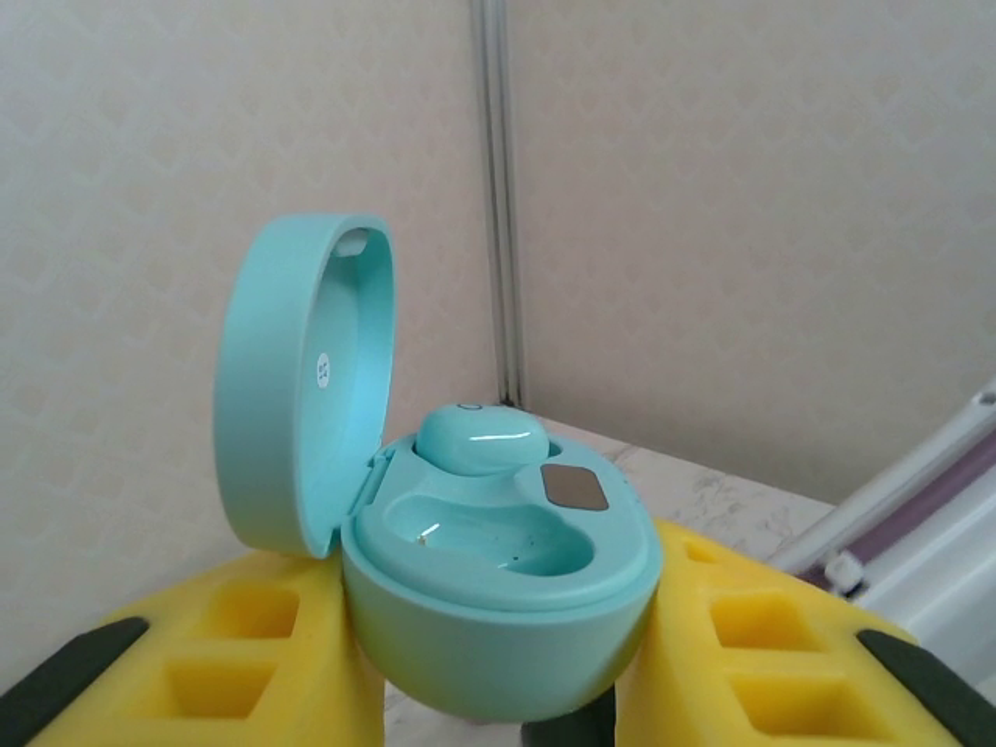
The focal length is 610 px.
So how long's the seated earbud? Answer: around 21 millimetres
Depth estimate for the teal charging case, please. Answer: Roughly 61 millimetres from the viewpoint.
